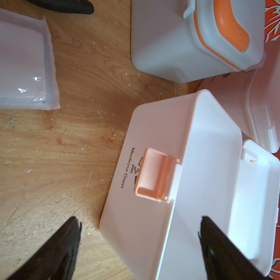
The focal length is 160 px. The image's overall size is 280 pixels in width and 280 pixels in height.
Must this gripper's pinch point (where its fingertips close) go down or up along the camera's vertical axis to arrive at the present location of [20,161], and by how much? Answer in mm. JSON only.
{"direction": "up", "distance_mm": 26}

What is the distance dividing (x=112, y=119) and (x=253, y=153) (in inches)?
10.69

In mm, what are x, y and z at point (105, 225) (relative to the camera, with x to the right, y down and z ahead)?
(-48, 113, 226)

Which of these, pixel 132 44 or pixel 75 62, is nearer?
pixel 75 62

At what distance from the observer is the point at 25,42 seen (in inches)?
6.71

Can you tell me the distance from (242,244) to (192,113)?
0.298 metres

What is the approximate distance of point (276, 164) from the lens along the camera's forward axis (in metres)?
0.317

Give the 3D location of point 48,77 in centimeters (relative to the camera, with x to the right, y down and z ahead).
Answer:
(-10.6, -6.8, 18.1)

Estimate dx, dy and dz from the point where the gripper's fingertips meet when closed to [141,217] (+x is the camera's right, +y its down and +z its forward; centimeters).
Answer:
(0.1, 3.4, 8.4)

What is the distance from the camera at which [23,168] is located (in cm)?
17.9

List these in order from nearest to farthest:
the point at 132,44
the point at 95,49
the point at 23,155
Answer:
the point at 23,155 < the point at 95,49 < the point at 132,44

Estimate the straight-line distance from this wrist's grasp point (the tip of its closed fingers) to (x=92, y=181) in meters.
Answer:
0.153

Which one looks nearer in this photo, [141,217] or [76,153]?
[141,217]

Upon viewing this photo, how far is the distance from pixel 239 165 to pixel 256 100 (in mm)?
110

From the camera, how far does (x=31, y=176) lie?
0.604 ft

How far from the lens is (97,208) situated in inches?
9.43

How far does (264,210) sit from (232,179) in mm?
141

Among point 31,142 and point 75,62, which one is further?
point 75,62

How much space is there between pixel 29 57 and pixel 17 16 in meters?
0.043

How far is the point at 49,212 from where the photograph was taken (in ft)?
0.650

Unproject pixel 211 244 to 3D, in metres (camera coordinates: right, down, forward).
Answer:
(0.036, 0.050, 0.081)

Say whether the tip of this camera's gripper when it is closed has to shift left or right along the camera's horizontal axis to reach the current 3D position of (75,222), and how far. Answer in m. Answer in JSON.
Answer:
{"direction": "left", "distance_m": 0.037}

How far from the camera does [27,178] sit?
0.182 metres

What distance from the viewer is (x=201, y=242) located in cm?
9.3

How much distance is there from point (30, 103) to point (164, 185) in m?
0.170

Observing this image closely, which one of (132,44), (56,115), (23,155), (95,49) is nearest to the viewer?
(23,155)

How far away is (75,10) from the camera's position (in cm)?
19.5
